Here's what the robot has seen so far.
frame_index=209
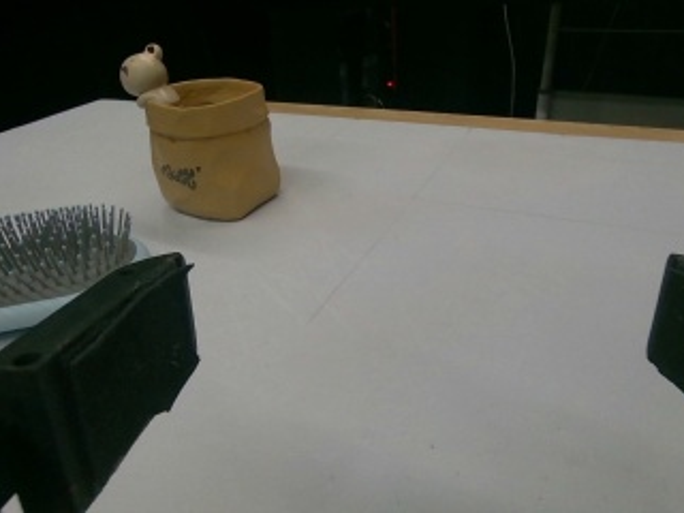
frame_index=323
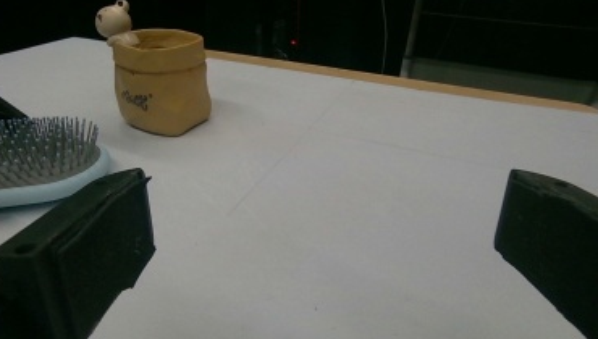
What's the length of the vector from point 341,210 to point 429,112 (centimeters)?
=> roughly 20.0 cm
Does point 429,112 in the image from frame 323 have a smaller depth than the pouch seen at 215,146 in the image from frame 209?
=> no
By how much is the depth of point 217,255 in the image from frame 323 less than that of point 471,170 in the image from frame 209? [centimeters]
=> 15.5 cm
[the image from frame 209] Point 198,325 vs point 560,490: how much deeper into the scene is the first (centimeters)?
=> roughly 8.9 cm
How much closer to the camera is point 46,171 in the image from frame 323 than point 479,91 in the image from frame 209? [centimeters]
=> 140.9 cm
